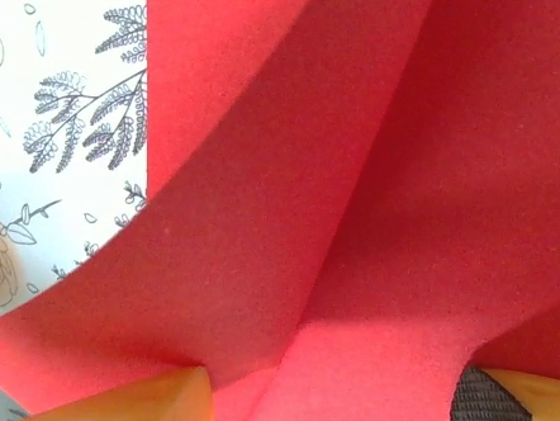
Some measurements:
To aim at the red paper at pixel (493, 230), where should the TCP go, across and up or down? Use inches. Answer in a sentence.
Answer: Pointing the fingers straight at the red paper at pixel (493, 230) calls for a shift of 0.9 in to the right and 1.3 in up.
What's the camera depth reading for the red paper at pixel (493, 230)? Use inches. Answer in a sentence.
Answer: Judging by eye, the red paper at pixel (493, 230) is 3.2 in from the camera.
